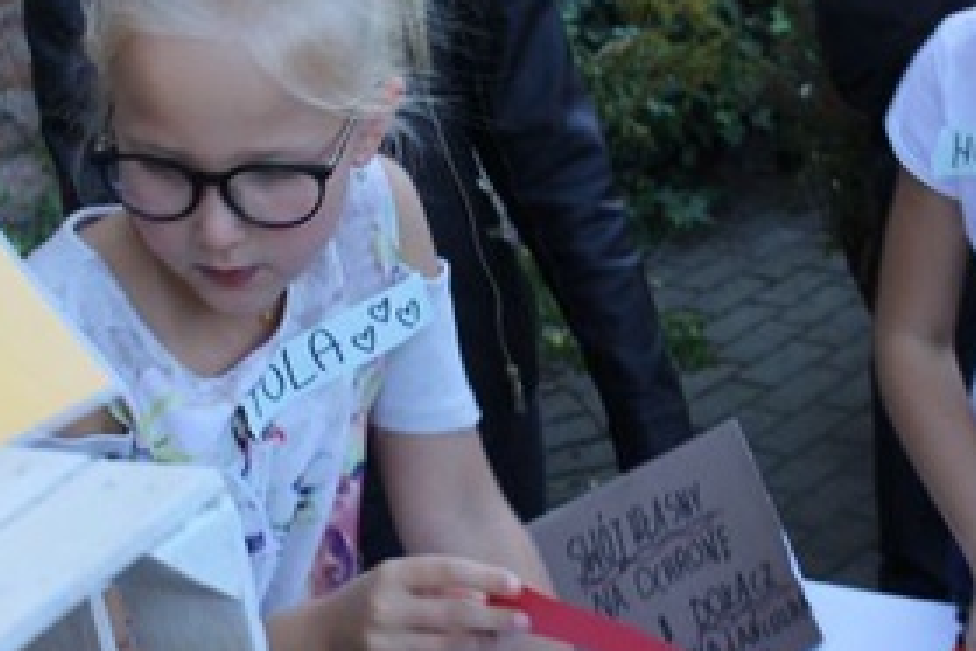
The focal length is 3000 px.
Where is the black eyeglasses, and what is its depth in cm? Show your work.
Location: (232, 183)
Edges: (96, 176), (334, 176)
Size in pixels = 334 − 96 = 238 px
Physical size ≈ 12.5 cm
Depth = focal length × physical size ÷ size in pixels = 3000 × 12.5 ÷ 238 = 157.6 cm
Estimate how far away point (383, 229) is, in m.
1.749
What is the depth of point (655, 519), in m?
1.816
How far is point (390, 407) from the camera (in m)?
1.777
